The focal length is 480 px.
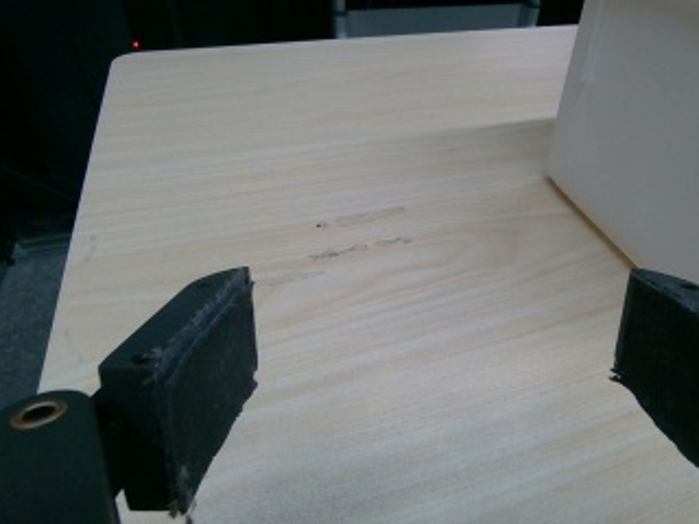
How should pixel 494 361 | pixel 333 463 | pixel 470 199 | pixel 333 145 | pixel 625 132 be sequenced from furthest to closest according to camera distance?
pixel 333 145 → pixel 470 199 → pixel 625 132 → pixel 494 361 → pixel 333 463

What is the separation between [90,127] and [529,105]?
1161 millimetres

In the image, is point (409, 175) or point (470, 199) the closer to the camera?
point (470, 199)

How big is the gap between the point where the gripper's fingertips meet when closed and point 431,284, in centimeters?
11.7

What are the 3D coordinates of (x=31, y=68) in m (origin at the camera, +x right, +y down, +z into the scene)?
(-0.696, -0.426, 1.112)

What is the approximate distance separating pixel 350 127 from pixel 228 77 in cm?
13.8

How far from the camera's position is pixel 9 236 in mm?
1234

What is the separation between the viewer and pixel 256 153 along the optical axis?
1.050ft

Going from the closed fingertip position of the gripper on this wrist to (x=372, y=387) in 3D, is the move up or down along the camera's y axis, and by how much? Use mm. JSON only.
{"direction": "down", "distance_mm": 42}

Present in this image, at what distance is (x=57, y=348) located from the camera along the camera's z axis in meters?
0.20

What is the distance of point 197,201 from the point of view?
0.28m

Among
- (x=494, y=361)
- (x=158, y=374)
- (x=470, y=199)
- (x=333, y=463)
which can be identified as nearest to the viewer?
(x=158, y=374)

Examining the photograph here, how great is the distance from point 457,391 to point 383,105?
0.26 m

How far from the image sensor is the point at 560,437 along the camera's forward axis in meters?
0.17

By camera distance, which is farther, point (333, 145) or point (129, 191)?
point (333, 145)

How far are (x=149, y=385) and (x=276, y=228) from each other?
19.9 centimetres

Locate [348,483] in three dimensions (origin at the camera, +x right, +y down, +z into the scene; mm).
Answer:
(0, 75, 160)

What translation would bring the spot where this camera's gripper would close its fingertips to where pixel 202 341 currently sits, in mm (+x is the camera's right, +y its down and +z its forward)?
(-44, 5, -34)

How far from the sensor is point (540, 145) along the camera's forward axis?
12.66 inches

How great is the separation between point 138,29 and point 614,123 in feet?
4.07

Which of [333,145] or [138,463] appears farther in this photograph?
[333,145]

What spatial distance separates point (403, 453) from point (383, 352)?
4.4cm

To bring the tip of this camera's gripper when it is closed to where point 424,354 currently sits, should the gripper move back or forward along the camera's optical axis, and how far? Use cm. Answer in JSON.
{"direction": "forward", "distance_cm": 8.5}

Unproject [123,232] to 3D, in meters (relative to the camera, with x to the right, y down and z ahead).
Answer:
(-0.118, -0.016, 0.262)

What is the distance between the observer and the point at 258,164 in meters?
0.31

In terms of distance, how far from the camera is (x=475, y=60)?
442 mm

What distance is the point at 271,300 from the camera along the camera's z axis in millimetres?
224
